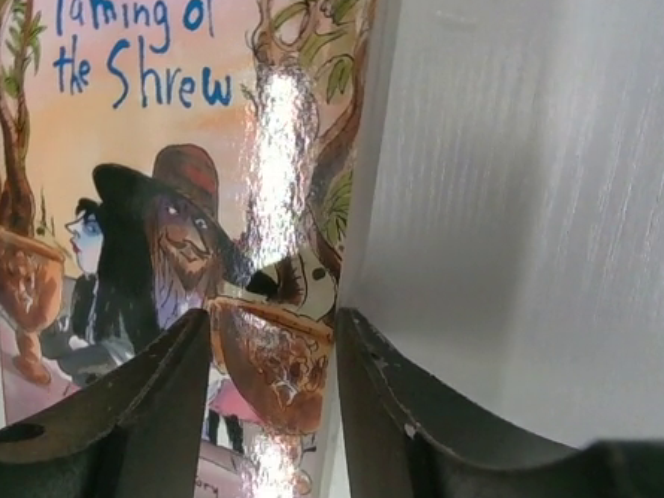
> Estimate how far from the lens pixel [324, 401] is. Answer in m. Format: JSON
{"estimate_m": 0.161}
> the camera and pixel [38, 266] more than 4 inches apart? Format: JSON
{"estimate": true}
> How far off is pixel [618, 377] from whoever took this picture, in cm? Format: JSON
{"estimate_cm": 13.0}
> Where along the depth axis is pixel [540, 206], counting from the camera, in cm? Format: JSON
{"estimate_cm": 12.7}
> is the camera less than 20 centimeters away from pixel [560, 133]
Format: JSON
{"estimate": true}
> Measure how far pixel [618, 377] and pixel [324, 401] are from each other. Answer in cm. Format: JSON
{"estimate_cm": 7.2}
